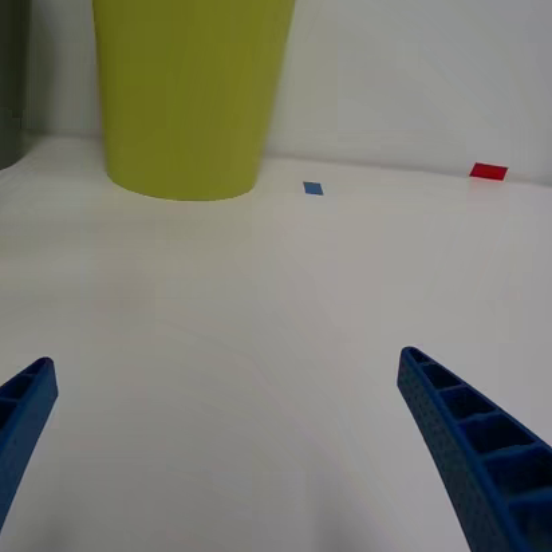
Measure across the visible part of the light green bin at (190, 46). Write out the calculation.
Actual size ≈ 16.5 cm
Edge pixels: (98, 53), (278, 68)
Apparent size = √((278 - 98)² + (68 - 53)²) = 181 px
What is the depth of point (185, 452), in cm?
22.7
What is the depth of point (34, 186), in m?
0.49
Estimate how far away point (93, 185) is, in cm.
50.9
